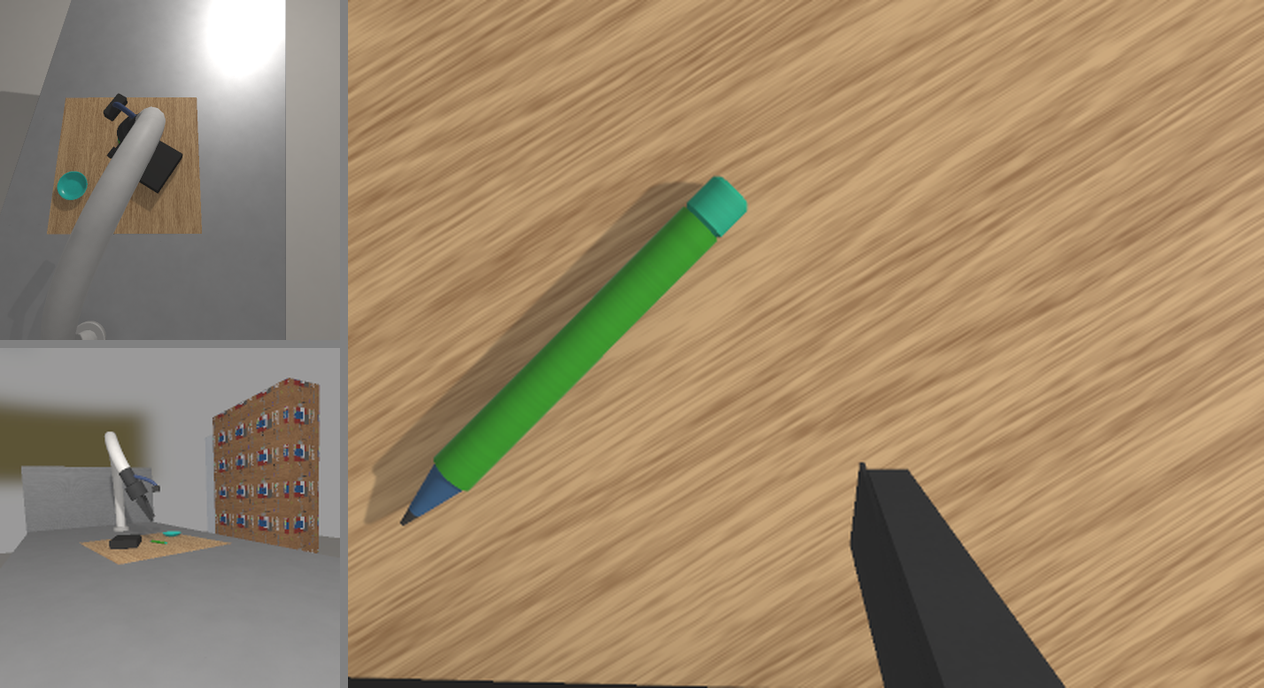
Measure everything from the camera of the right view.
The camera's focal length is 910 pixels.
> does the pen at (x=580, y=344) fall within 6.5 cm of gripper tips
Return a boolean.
False
